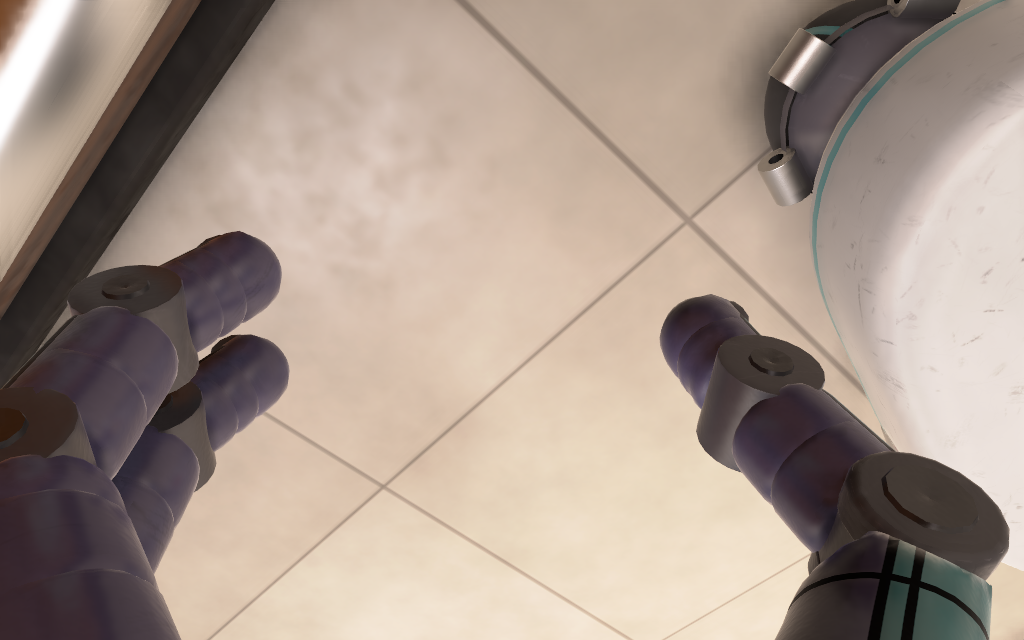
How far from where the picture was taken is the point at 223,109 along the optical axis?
0.581 metres

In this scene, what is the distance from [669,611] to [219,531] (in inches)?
22.72

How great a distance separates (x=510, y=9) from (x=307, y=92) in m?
0.177

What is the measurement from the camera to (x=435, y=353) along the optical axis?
2.324 ft

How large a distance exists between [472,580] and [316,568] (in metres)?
0.196

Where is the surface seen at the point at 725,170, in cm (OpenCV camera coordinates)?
(18.3, -12.8, 60.5)

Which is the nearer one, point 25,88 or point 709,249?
point 25,88

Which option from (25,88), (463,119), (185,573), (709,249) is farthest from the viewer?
(185,573)

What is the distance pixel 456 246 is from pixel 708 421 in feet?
1.875

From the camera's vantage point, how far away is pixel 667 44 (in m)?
0.552

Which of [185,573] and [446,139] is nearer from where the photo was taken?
[446,139]

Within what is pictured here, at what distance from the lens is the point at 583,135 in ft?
1.936

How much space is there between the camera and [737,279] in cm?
66.1

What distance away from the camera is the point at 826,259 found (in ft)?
1.462

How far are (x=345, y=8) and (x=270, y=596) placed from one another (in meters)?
0.727

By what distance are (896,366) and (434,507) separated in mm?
557

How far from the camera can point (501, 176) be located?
610 mm

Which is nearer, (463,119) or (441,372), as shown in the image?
(463,119)

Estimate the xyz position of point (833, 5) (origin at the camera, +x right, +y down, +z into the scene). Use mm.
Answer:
(245, -239, 536)

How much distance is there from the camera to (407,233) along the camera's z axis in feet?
2.096

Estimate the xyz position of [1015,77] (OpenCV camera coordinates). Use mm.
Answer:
(235, -113, 329)

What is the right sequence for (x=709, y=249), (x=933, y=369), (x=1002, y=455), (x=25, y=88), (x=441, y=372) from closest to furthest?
(x=25, y=88) < (x=933, y=369) < (x=1002, y=455) < (x=709, y=249) < (x=441, y=372)

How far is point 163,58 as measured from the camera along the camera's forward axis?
0.500 meters
